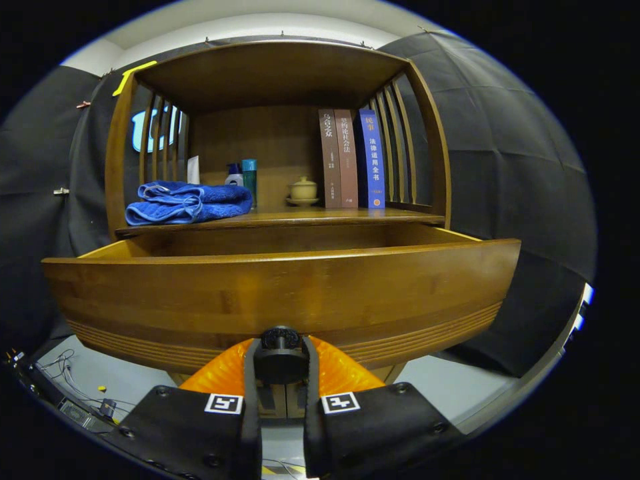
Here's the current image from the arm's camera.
As for the teal bottle near (249, 175) and the folded blue towel near (185, 203), the farther away is the teal bottle.
The distance from the camera to the countertop near (318, 216) is 11.7 inches.
For the white card near (193, 170) versus the spot at pixel (141, 147), closer to the camera is the spot at pixel (141, 147).
The small lidded pot near (303, 190) appears at a camera distance of 20.4 inches.
Checking the spot at pixel (297, 91) against the spot at pixel (136, 281), the one with less depth is the spot at pixel (136, 281).
